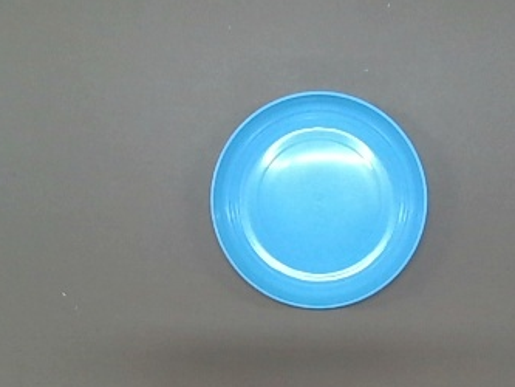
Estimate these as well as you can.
how wide the blue plate near (319,191) is, in cm?
19.6 cm.
Along the viewing direction, how far away is the blue plate near (319,191), in cm?
56.1 cm.
